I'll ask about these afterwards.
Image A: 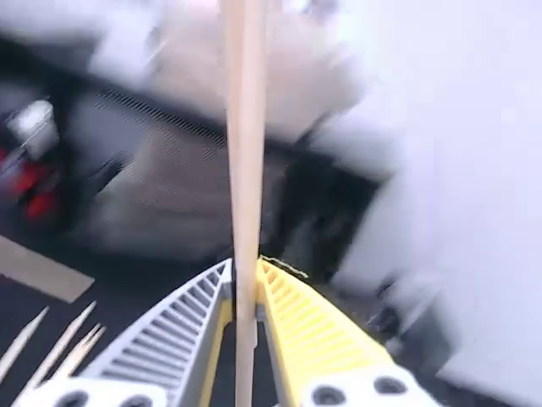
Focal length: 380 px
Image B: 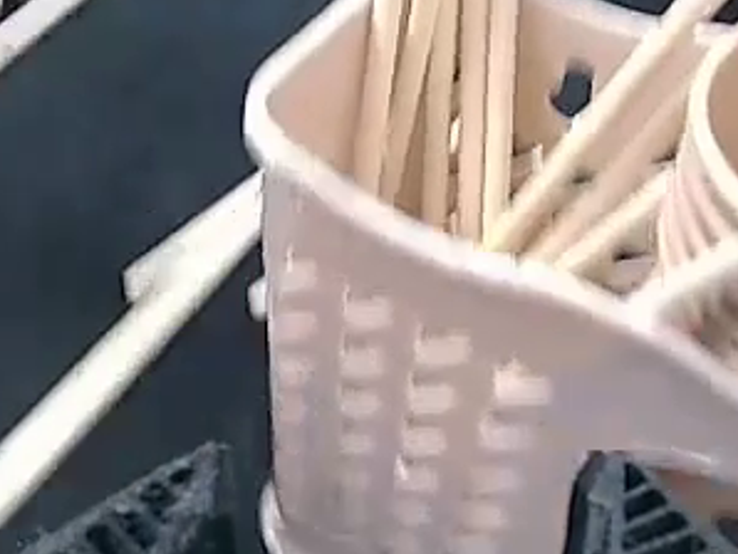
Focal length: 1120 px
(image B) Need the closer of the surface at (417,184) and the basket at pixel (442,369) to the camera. The basket at pixel (442,369).
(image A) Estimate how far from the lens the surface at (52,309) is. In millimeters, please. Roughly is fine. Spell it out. Four hundred thirty-eight millimetres.
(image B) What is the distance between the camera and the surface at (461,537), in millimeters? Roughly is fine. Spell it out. Two hundred forty-four millimetres.
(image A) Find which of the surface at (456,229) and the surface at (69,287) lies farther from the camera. The surface at (456,229).
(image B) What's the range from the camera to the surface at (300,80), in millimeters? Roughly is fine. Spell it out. Two hundred four millimetres.
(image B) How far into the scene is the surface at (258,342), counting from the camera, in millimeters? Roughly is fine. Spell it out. Three hundred forty-three millimetres.
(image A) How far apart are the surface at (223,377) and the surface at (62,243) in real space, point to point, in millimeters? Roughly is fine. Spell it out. Two hundred ninety-one millimetres.
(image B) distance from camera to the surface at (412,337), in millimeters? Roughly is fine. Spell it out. One hundred ninety-eight millimetres.
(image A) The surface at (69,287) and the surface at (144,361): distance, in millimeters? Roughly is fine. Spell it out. Four hundred fifty-one millimetres.
